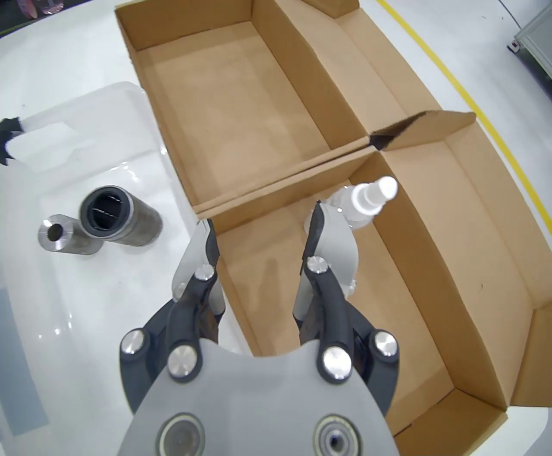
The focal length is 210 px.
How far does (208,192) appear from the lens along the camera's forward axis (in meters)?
0.267

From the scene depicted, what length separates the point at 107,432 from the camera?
0.203 m

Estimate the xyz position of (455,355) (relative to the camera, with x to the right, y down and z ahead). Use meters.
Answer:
(0.228, 0.163, 0.227)

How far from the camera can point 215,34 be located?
12.95 inches

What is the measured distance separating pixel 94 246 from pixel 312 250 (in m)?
0.263

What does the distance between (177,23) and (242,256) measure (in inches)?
14.60

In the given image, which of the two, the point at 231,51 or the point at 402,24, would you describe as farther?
the point at 402,24

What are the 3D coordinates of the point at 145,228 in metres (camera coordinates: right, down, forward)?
(-0.131, 0.009, 0.217)

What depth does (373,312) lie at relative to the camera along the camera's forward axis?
0.254 metres

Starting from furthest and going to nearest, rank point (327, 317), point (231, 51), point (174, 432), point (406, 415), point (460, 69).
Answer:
1. point (460, 69)
2. point (231, 51)
3. point (406, 415)
4. point (327, 317)
5. point (174, 432)

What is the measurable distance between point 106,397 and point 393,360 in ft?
1.001

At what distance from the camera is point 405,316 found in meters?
0.256

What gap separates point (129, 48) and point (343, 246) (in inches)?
14.17

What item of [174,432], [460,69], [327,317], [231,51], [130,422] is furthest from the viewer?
[460,69]

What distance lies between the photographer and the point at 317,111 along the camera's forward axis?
0.291 m

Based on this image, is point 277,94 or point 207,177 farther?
point 277,94

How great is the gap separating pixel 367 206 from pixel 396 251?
0.496ft

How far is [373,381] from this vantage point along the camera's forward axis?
0.193 ft

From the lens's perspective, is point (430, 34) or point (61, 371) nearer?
point (61, 371)

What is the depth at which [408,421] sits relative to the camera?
0.228 m

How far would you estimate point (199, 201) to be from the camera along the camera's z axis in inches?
10.34

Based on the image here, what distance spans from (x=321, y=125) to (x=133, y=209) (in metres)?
0.261

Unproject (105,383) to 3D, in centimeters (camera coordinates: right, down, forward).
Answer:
(-18.0, 18.2, 21.4)
